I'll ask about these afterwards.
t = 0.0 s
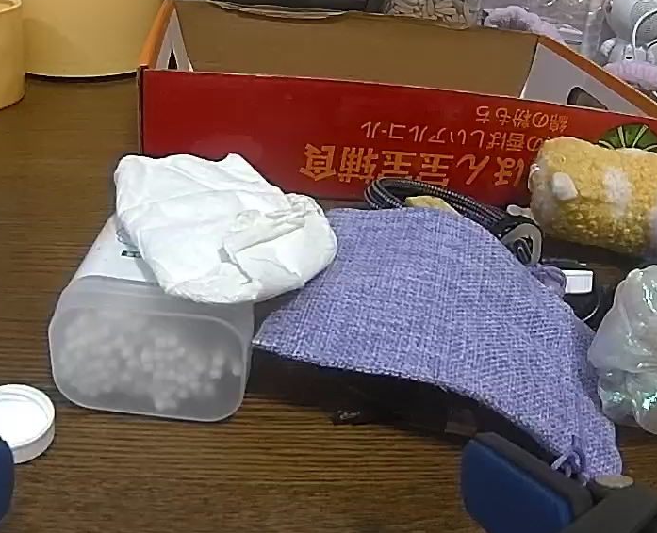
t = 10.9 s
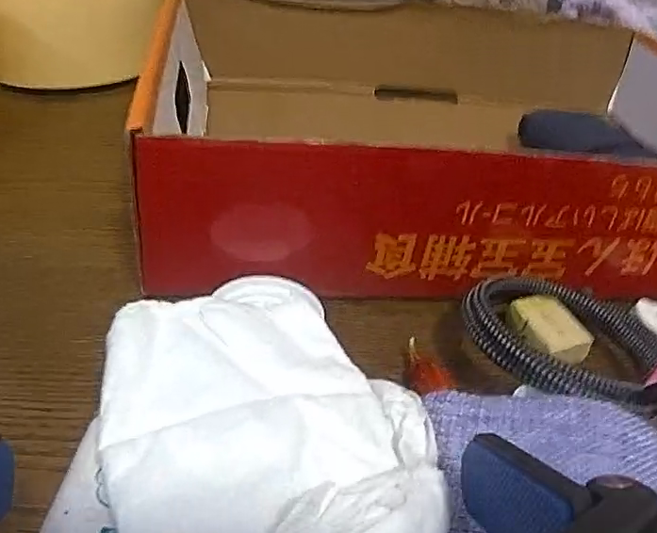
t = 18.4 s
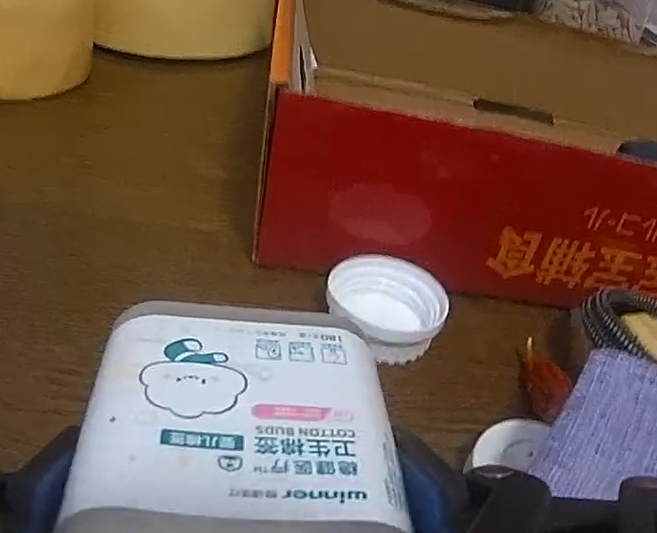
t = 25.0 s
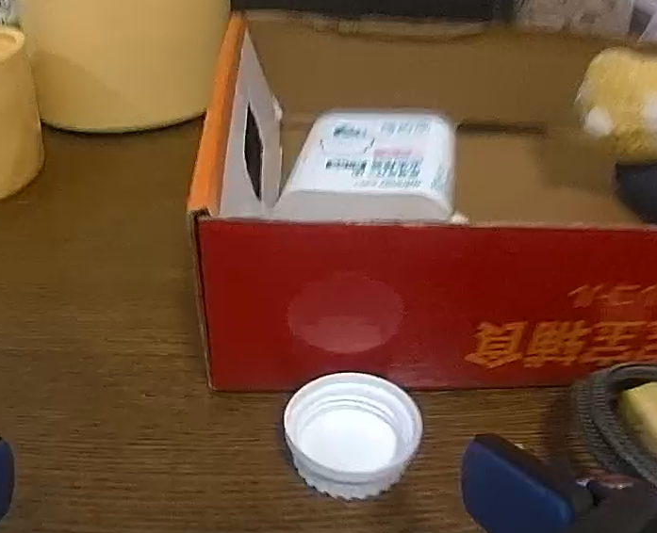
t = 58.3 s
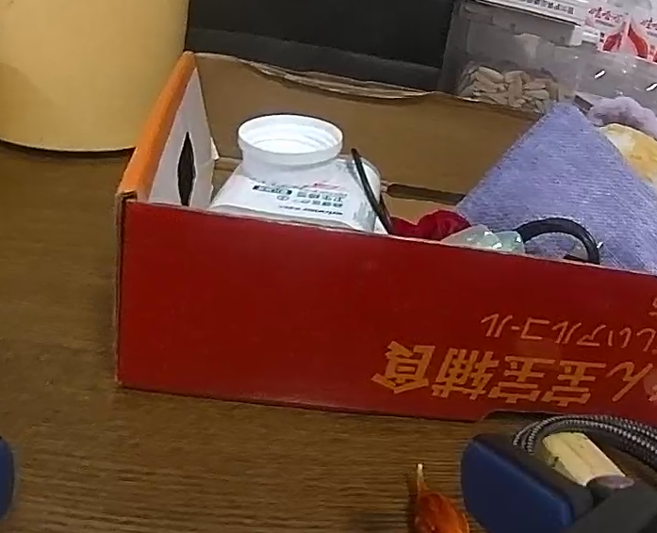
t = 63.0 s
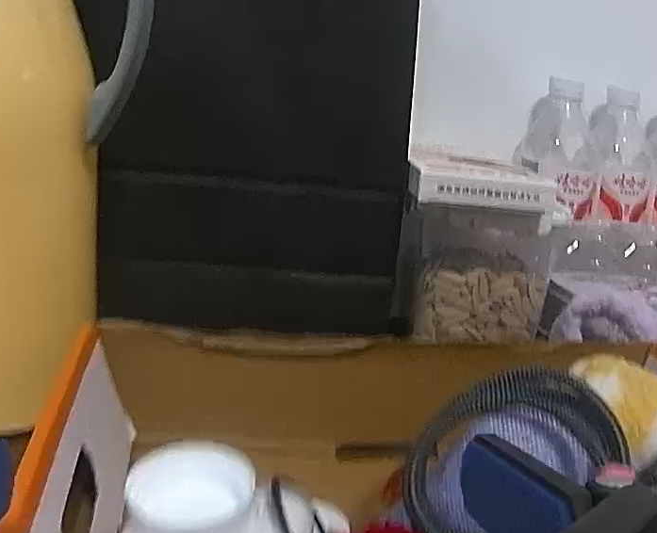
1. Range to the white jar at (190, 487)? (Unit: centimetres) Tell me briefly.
That's 20.5 cm.
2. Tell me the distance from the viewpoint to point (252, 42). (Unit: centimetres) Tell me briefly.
Its depth is about 45.7 cm.
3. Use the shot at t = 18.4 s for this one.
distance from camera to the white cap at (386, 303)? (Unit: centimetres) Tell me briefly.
I'd estimate 22.6 cm.
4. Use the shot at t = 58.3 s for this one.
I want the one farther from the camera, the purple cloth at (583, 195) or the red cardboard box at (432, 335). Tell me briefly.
The farther one is the purple cloth.
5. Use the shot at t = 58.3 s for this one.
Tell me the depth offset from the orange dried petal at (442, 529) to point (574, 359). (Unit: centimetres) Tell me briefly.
It's 4.9 cm deeper.
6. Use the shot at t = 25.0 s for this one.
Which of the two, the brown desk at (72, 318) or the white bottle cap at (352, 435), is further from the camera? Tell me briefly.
The brown desk is the farther one.
